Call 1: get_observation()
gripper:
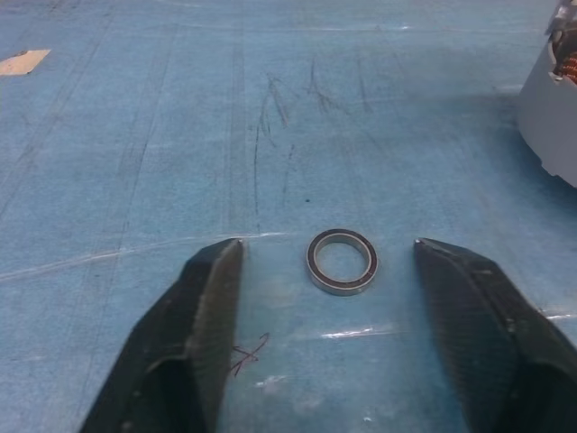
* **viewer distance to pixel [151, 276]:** 0.106 m
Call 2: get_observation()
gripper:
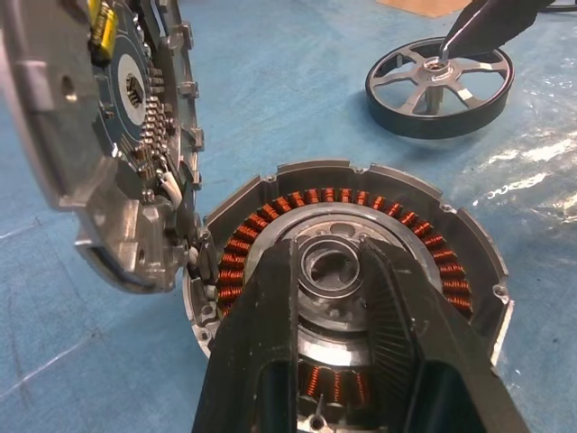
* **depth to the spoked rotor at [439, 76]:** 0.209 m
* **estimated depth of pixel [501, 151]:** 0.191 m
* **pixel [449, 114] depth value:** 0.213 m
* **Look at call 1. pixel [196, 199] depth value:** 0.127 m
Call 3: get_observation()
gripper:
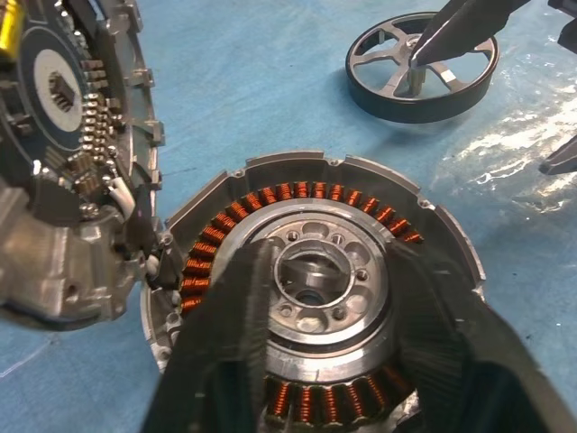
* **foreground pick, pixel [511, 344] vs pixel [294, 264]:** pixel [511, 344]
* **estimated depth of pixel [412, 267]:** 0.088 m
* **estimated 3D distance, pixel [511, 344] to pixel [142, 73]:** 0.117 m
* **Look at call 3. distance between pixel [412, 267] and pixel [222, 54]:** 0.210 m
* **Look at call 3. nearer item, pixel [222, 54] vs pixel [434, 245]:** pixel [434, 245]
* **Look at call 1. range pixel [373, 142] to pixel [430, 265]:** 0.070 m
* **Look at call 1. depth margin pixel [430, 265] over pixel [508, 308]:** 0.030 m
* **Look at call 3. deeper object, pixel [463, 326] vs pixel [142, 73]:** pixel [142, 73]
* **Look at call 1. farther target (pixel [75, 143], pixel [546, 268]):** pixel [75, 143]
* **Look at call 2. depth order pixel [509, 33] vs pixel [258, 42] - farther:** pixel [258, 42]
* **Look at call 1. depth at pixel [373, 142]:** 0.149 m
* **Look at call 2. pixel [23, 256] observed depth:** 0.139 m
